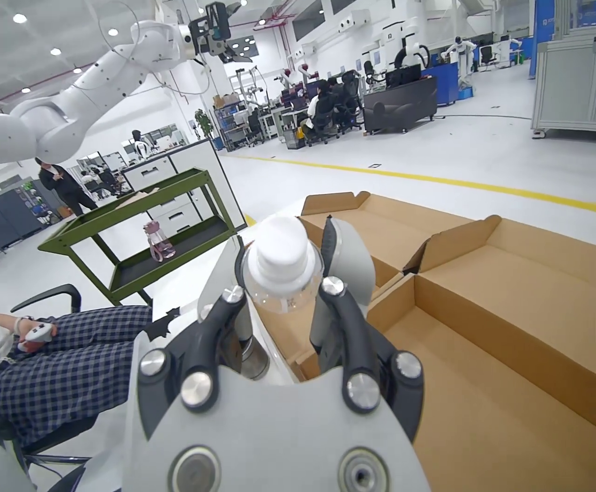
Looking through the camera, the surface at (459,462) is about 8 in away.
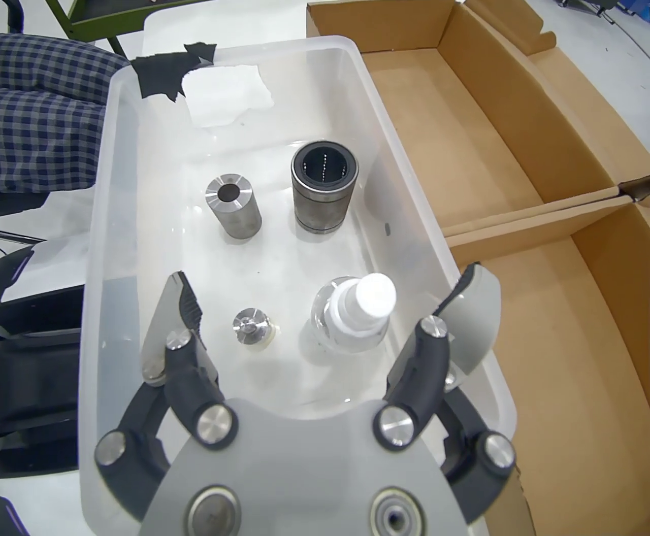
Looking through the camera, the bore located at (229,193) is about 8 in away.
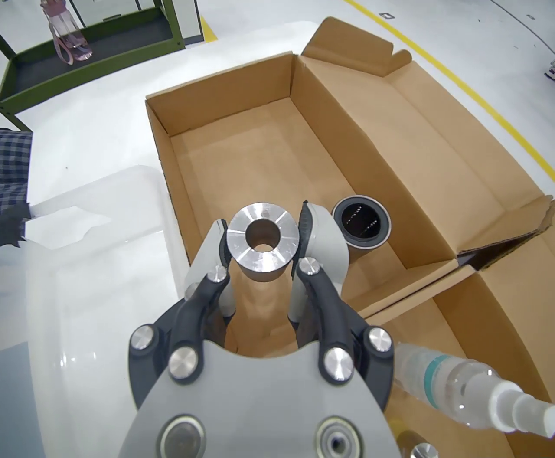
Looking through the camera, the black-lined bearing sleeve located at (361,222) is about 8 in away.
